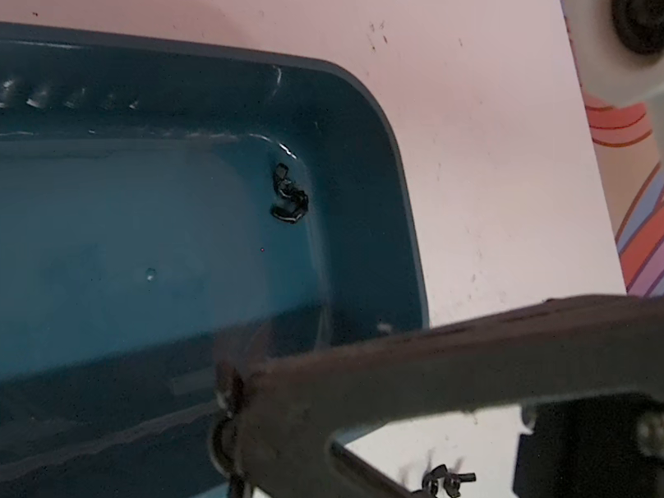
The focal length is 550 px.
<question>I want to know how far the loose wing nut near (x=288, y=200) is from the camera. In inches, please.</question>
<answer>12.6 inches</answer>
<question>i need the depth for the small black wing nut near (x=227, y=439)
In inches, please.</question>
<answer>4.1 inches</answer>
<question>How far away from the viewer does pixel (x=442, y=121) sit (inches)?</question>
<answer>17.5 inches</answer>
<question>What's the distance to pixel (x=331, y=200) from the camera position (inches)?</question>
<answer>12.8 inches</answer>
